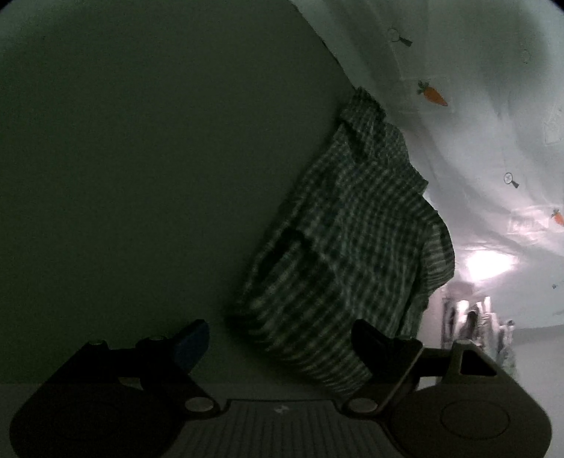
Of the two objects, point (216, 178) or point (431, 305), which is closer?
point (216, 178)

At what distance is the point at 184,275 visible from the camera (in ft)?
0.482

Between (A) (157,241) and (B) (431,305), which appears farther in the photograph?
(B) (431,305)

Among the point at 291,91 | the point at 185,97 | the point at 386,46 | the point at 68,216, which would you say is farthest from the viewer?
the point at 386,46

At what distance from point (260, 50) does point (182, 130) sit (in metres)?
0.177

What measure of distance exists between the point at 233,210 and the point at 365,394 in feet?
0.490

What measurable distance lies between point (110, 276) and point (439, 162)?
67.2 centimetres

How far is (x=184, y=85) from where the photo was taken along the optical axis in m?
0.178

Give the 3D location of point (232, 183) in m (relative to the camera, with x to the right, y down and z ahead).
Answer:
(-0.035, -0.032, 0.192)

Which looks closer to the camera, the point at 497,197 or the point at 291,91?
the point at 291,91

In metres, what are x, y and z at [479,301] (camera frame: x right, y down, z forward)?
(0.606, 0.209, 0.668)

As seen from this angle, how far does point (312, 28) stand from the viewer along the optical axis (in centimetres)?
43.9

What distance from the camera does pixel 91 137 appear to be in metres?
0.120

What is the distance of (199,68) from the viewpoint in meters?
0.193

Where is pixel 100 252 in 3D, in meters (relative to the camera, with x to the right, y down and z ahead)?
(-0.088, 0.010, 0.113)

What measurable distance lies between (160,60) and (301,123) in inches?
6.61

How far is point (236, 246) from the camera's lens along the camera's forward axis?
0.593 ft

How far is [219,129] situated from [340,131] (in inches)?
7.61

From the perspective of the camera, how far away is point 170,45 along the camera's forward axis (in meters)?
0.175

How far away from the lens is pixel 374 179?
0.320 m

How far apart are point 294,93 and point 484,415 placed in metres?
0.330

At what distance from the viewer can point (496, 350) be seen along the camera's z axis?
55.5 cm

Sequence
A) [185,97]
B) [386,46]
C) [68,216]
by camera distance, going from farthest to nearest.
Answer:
[386,46], [185,97], [68,216]
